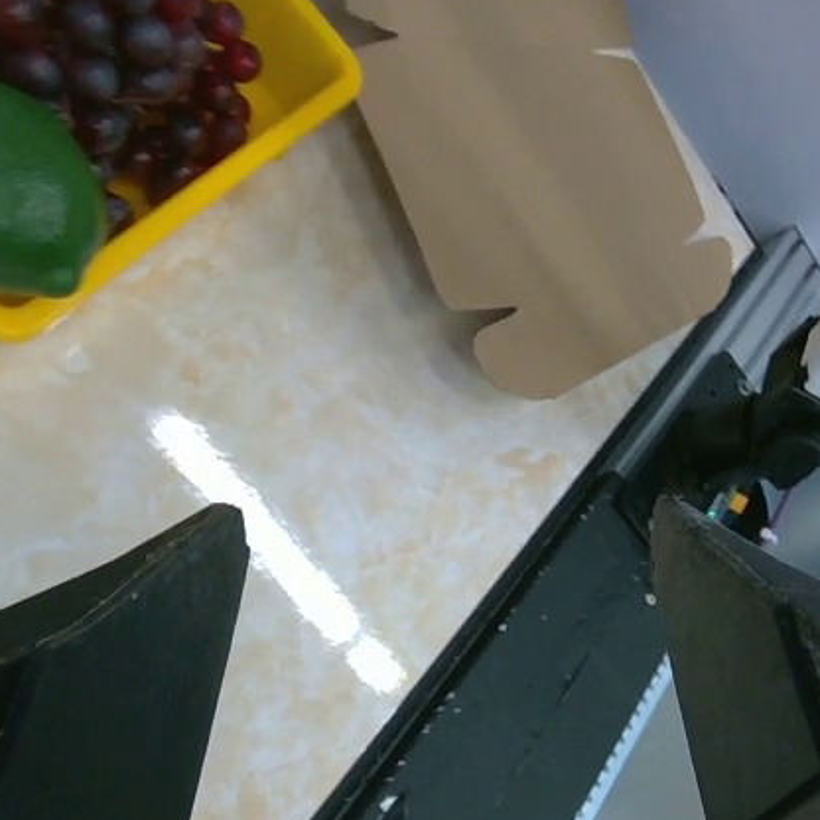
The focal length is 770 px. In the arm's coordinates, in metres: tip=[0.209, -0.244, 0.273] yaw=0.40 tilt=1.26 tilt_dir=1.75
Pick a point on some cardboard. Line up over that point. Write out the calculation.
Cardboard: pixel (466, 69)
Where the gripper would land: (144, 611)
Error right in the picture: about 0.143 m
Error up in the picture: about 0.335 m
Picture right, in the arm's axes = (cos(yaw), sin(yaw)) = (cos(0.40), sin(0.40)) = (0.921, 0.389)
Picture up, in the arm's axes = (-sin(yaw), cos(yaw)) = (-0.389, 0.921)
Move = error right * picture right + error up * picture up = 0.143 * (0.921, 0.389) + 0.335 * (-0.389, 0.921) = (0.001, 0.364) m
Target = tip + move = (0.209, -0.244) + (0.001, 0.364) = (0.210, 0.120) m
Length of the move = sqrt(0.001^2 + 0.364^2) = 0.364 m
Lined up already (within 0.02 m)? 0.364 >= 0.02, so no
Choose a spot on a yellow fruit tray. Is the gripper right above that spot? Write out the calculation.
Yellow fruit tray: pixel (308, 79)
Where the gripper would land: (144, 611)
Error right in the picture: about 0.043 m
Error up in the picture: about 0.287 m
Picture right, in the arm's axes = (cos(yaw), sin(yaw)) = (cos(0.40), sin(0.40)) = (0.921, 0.389)
Picture up, in the arm's axes = (-sin(yaw), cos(yaw)) = (-0.389, 0.921)
Move = error right * picture right + error up * picture up = 0.043 * (0.921, 0.389) + 0.287 * (-0.389, 0.921) = (-0.072, 0.281) m
Target = tip + move = (0.209, -0.244) + (-0.072, 0.281) = (0.137, 0.037) m
Length of the move = sqrt((-0.072)^2 + 0.281^2) = 0.290 m
Lined up (within 0.02 m)? 0.290 >= 0.02, so no
